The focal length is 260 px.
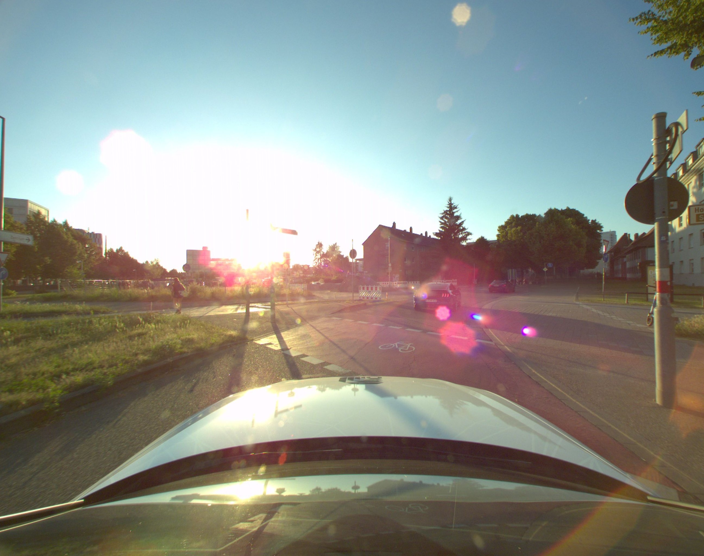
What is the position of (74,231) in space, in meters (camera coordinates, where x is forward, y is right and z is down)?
(53.76, -57.74, -9.12)

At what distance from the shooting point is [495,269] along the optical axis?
70701 millimetres

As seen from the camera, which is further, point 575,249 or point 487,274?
point 487,274

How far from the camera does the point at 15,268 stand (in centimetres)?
3703

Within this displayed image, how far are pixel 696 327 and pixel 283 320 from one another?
1196 centimetres

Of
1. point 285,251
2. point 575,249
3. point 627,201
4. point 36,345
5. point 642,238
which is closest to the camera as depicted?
point 627,201

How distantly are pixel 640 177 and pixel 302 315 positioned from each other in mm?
10247

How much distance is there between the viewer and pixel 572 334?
7085mm

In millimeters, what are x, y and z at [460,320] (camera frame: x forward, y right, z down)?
(9819, 3873, 1622)

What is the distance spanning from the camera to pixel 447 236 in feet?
182

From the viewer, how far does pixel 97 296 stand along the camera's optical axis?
71.5 feet

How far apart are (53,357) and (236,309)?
9.65 meters

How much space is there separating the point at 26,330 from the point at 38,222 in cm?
5889

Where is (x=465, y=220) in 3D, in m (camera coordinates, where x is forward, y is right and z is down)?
(55.26, 22.81, -11.64)

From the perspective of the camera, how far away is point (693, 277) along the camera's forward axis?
27851mm

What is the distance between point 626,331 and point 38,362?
12.9 m

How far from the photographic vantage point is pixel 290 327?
861 centimetres

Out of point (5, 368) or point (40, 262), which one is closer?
point (5, 368)

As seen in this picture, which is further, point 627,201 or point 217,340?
point 217,340

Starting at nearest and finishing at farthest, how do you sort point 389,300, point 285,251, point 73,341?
1. point 73,341
2. point 285,251
3. point 389,300

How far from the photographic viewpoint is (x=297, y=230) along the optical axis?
10.4 metres

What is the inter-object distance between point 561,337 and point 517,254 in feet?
203

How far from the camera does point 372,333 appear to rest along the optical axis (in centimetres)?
759
